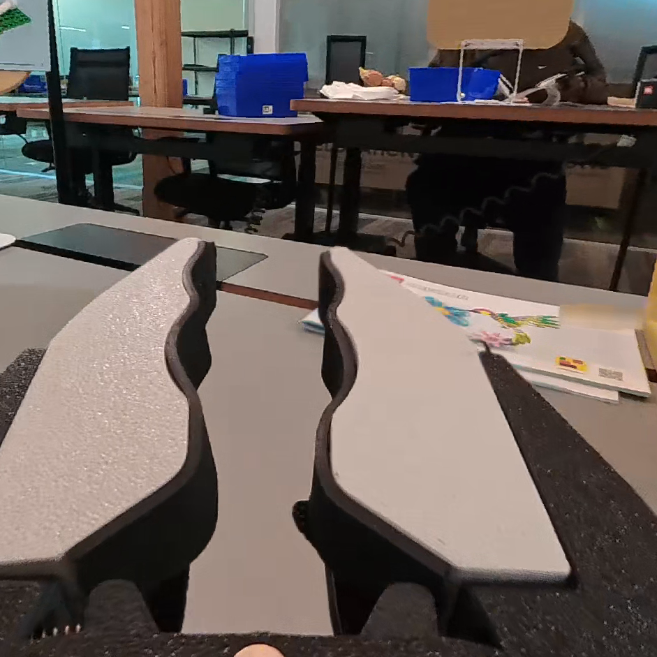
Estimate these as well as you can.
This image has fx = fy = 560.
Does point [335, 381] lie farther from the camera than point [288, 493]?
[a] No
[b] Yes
a
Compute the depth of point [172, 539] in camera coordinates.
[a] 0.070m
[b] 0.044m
a
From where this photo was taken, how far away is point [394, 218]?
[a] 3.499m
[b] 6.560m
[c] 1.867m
a
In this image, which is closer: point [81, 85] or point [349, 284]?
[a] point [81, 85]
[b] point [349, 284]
b
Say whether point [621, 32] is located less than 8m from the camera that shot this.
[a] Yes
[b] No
a
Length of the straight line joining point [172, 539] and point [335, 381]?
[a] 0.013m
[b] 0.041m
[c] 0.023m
b
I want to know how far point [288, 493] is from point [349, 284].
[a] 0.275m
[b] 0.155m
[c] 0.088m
b
